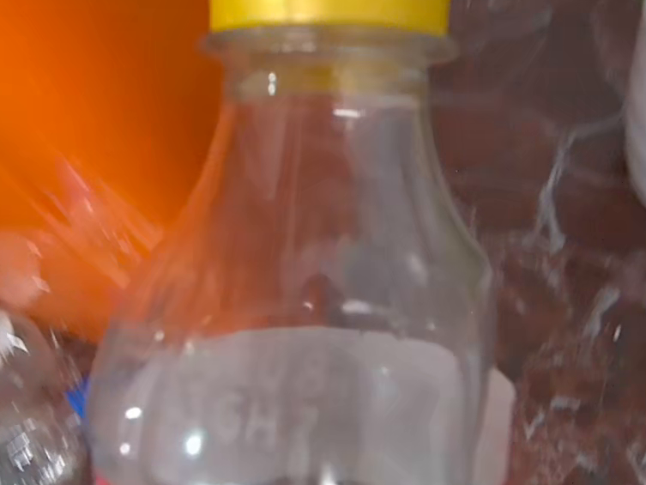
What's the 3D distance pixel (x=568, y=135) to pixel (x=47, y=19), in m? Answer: 0.346m
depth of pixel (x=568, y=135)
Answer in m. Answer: 0.384m
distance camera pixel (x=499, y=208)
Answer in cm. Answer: 36.8cm
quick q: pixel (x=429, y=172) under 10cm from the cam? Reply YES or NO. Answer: YES
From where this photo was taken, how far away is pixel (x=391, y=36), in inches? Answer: 2.7in
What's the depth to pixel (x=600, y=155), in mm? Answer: 373mm
